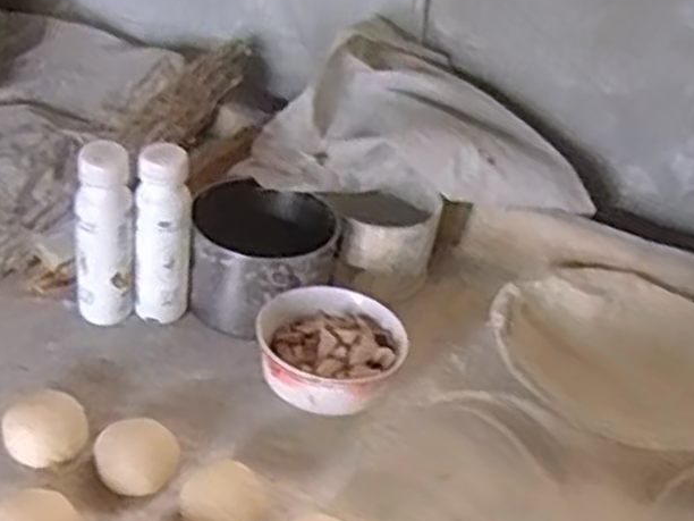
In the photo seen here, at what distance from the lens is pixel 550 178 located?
0.913 m

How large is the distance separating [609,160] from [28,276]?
0.618m

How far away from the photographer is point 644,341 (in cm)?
87.2

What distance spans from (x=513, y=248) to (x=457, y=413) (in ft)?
0.763

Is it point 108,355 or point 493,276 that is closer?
point 108,355

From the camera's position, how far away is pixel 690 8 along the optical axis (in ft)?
3.006

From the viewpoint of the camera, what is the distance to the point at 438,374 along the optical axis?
0.837m

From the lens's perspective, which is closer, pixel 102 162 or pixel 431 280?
pixel 102 162

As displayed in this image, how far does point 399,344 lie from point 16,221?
39.4 cm

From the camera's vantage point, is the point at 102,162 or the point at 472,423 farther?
the point at 472,423

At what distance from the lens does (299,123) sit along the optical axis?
913mm

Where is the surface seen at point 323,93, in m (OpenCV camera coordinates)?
(-0.024, -0.166, 0.920)

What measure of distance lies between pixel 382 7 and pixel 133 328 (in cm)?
45.5

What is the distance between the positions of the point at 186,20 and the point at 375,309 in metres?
0.496

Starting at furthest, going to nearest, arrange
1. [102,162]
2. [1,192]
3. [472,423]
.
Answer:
[1,192] → [472,423] → [102,162]

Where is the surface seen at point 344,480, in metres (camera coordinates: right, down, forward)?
(-0.003, 0.176, 0.719)

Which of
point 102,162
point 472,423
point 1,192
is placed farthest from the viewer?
point 1,192

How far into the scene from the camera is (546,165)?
0.918m

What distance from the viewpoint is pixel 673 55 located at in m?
0.944

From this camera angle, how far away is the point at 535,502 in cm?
72.8

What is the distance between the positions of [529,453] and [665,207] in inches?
14.59

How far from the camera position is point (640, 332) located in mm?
879

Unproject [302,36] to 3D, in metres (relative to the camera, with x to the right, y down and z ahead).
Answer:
(-0.054, -0.259, 1.076)
